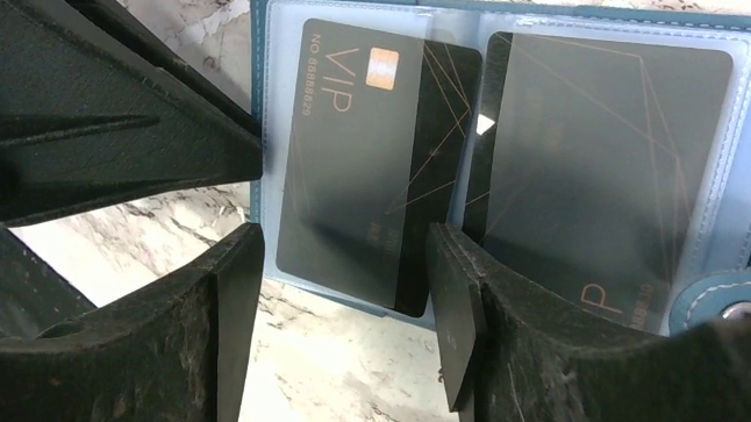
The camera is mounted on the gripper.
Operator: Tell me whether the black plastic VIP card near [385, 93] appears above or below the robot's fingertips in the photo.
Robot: above
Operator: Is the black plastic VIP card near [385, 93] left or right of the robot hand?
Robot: right
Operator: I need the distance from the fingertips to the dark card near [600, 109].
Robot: 0.077 metres
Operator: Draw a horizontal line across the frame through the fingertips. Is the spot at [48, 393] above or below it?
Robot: below
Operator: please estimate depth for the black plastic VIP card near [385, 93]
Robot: 0.149 metres
